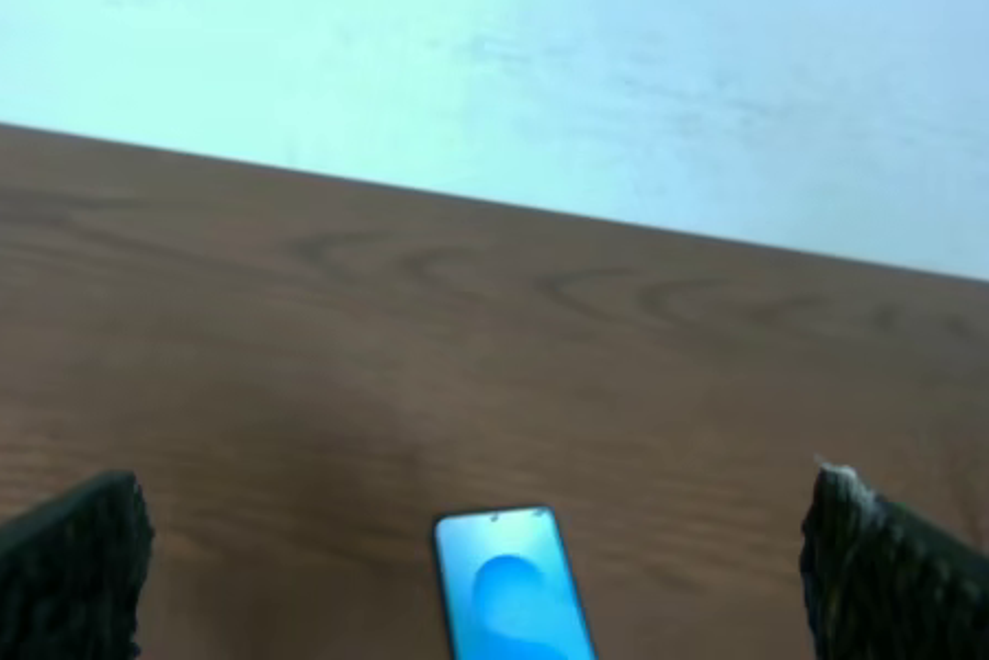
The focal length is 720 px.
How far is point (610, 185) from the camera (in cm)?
66.7
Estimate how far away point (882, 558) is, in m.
0.083
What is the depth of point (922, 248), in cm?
74.3
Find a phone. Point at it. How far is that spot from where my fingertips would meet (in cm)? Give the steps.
Where the fingertips would meet: pixel (482, 518), depth ~ 9.5 cm
Phone: pixel (516, 619), depth ~ 38.2 cm
Forward = object depth - fingertip depth = 38.2 - 9.5 = 28.7 cm
Right of the fingertips ~ 1.5 cm
Down from the fingertips ~ 15.7 cm
Distance = sqrt(forward**2 + right**2 + down**2) = sqrt(28.7**2 + 1.5**2 + 15.7**2) = 32.7 cm
